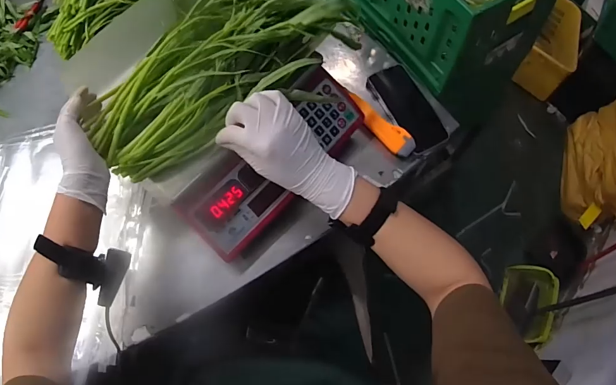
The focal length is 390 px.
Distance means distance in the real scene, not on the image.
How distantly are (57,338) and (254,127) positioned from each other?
12.30 inches

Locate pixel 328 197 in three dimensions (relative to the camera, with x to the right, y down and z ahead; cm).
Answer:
(2.3, 0.5, 43.3)

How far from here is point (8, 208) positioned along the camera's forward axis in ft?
1.718

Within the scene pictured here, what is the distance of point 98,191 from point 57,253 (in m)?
0.089

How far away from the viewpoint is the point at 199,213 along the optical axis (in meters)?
0.487

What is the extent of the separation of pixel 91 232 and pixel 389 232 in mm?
333

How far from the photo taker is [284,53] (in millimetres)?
495

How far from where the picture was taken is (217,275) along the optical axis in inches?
21.04

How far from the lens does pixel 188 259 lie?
1.775 ft

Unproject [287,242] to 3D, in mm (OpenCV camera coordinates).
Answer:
(-27, 70, 545)

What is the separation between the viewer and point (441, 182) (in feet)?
4.729

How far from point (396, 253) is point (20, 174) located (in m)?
0.615

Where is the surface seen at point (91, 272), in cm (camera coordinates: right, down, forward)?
(-23.3, 9.8, 37.9)

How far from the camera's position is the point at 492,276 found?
1.386 m

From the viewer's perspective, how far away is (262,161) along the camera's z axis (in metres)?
0.404

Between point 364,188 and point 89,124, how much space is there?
36.0 centimetres

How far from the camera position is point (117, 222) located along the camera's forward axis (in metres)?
0.540
